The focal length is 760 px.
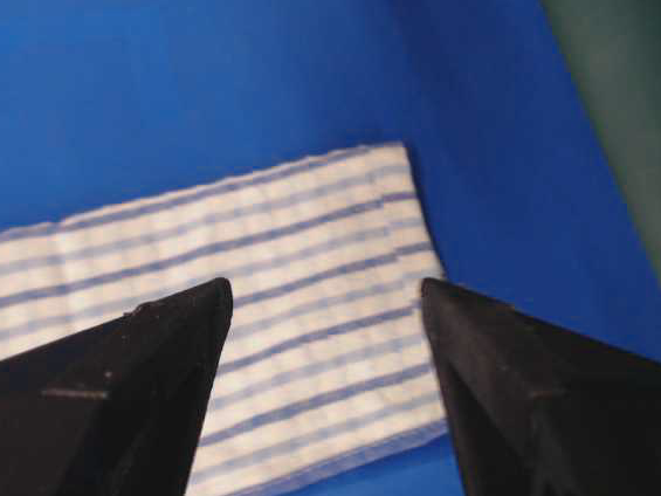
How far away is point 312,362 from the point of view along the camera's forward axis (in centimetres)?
32.6

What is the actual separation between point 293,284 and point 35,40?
18.1 cm

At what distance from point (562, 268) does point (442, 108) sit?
0.333 feet

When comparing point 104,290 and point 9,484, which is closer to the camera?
point 9,484

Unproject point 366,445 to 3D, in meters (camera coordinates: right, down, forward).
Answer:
(0.015, 0.082, 0.314)

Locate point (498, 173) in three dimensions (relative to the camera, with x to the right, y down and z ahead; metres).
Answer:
(0.083, -0.037, 0.377)

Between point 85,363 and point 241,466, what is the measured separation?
22.4 centimetres

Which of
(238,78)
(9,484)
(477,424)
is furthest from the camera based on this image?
(238,78)

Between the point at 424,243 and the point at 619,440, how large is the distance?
281 millimetres

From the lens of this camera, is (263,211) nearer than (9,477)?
No

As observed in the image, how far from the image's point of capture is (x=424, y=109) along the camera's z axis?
389mm

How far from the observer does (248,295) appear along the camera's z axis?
0.34 meters

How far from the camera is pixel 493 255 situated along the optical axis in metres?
0.36

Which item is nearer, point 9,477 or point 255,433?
point 9,477

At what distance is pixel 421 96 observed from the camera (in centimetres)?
39.2

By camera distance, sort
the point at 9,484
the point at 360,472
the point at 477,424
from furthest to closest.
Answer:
the point at 360,472, the point at 477,424, the point at 9,484

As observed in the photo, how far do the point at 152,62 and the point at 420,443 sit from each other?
22.6 centimetres

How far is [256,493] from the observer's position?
30.2cm

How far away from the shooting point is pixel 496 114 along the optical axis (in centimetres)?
39.1

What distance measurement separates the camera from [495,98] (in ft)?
1.30

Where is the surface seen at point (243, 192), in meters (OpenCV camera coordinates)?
(-0.040, -0.026, 0.357)

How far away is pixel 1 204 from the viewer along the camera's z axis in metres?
0.34

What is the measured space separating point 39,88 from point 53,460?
1.097 feet
